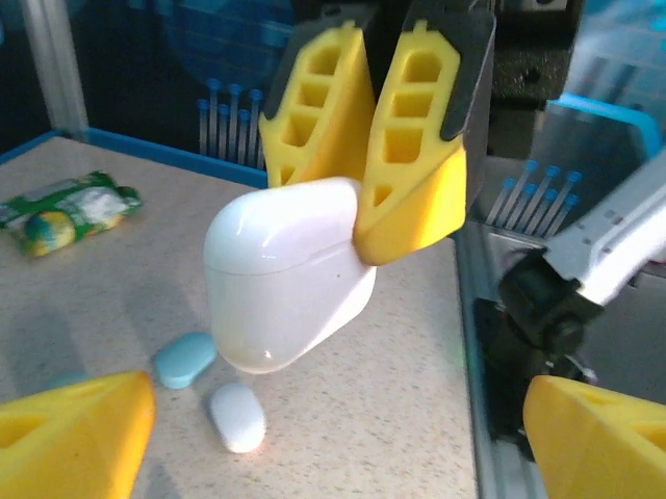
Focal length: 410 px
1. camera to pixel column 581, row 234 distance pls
14.7 in
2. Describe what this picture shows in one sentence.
A yellow-fingered robot gripper holds a glossy white case above a speckled tabletop with a green packet and a few small rounded white and light-blue objects, while yellow fingertips show at the bottom corners.
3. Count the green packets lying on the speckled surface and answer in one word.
One
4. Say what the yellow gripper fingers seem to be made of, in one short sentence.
The yellow gripper fingers seem to be made of plastic or a rubbery material.
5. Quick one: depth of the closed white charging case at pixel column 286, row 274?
3.5 in
